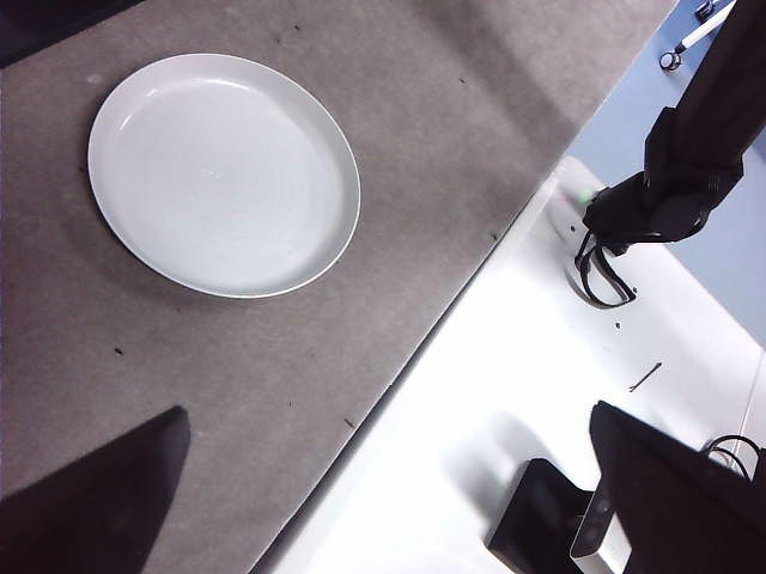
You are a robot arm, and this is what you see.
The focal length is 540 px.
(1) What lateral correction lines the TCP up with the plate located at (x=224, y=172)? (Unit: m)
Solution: left: 0.12 m
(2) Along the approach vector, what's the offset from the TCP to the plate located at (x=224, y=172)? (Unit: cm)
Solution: 30 cm
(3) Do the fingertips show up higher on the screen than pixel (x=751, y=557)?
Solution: yes
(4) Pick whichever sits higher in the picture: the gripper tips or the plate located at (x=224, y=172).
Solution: the plate located at (x=224, y=172)
